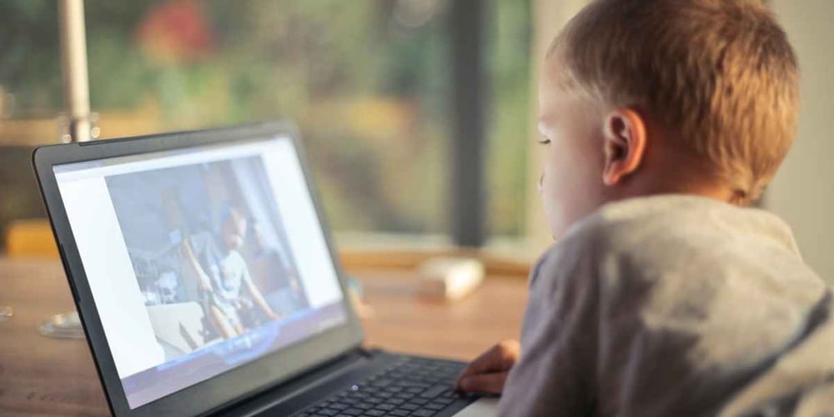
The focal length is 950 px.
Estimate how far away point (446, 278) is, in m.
1.617
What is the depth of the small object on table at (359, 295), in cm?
150.1
